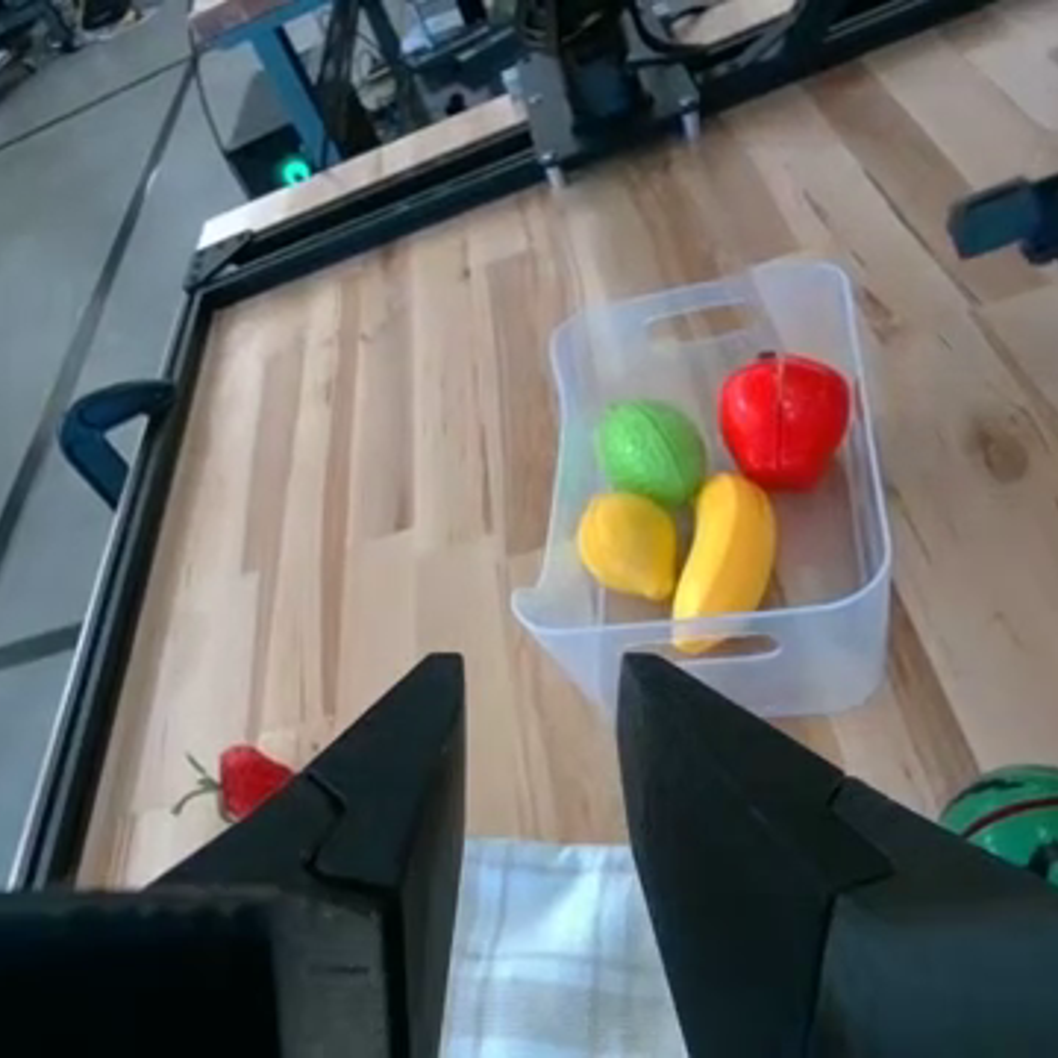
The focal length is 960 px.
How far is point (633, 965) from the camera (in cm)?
33.5
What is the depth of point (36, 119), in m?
5.325
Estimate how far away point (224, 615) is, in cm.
57.2
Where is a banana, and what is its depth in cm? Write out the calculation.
Position in the image: (724, 553)
Endpoints: (695, 543), (775, 562)
Span in pixels = √((775 − 695)² + (562 − 543)²) = 82 px
True span ≈ 3.4 cm
Distance from the camera = focal length × true span / span in pixels = 960 × 3.4 / 82 = 39.8 cm
